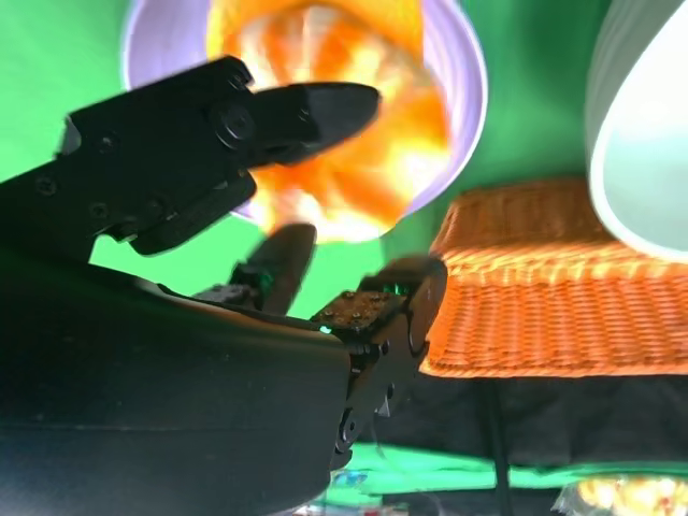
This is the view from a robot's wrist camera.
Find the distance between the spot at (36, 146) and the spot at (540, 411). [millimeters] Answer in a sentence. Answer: A straight line from the spot at (36, 146) to the spot at (540, 411) would be 821 millimetres long.
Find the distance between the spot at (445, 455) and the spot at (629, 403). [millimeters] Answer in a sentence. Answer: A straight line from the spot at (445, 455) to the spot at (629, 403) would be 343 millimetres long.
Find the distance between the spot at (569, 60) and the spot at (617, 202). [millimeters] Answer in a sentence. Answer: A straight line from the spot at (569, 60) to the spot at (617, 202) would be 81 millimetres long.
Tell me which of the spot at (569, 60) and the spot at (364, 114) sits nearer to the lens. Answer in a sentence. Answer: Comparing the spot at (569, 60) and the spot at (364, 114), the smaller distance from the camera belongs to the spot at (364, 114).
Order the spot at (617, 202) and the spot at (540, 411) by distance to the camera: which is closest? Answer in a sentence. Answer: In the depth comparison of the spot at (617, 202) and the spot at (540, 411), the closer one is the spot at (617, 202).
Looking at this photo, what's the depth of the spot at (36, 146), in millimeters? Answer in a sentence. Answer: The z-distance from the camera to the spot at (36, 146) is 266 millimetres.
